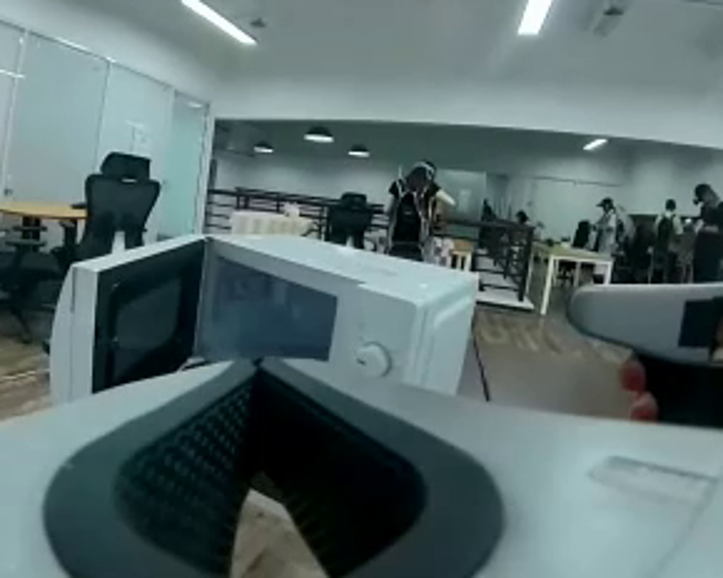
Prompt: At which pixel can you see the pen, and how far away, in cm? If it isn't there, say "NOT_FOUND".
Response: NOT_FOUND

